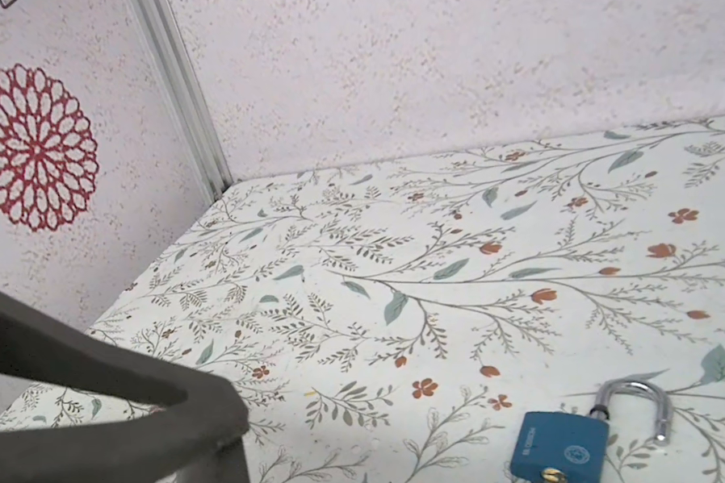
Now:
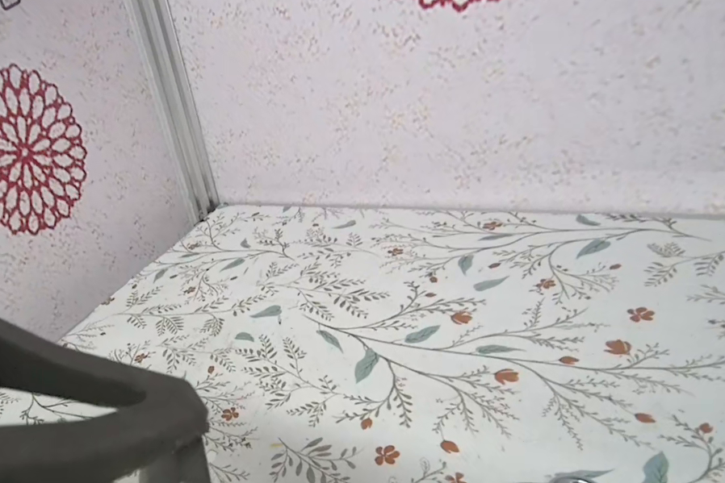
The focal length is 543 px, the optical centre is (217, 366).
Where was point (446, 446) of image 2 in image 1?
[486, 371]
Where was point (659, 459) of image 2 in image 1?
[717, 352]
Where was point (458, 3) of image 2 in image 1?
out of view
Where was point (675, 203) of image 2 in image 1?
[710, 104]
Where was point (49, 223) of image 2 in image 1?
[67, 218]
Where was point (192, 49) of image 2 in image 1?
[191, 29]
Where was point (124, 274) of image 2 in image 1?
[145, 261]
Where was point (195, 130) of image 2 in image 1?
[202, 111]
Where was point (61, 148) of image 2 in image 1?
[72, 143]
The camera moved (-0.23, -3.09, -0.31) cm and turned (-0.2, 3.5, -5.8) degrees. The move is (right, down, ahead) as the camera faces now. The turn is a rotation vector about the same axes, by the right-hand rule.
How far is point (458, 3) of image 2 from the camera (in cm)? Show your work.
In image 1: out of view, so can't triangulate
Depth by eye ~ 51.4 cm
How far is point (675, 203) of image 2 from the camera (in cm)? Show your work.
In image 1: (710, 104)
Lens distortion: small, but non-square pixels can throw off triangulation
Depth by eye ~ 49.4 cm
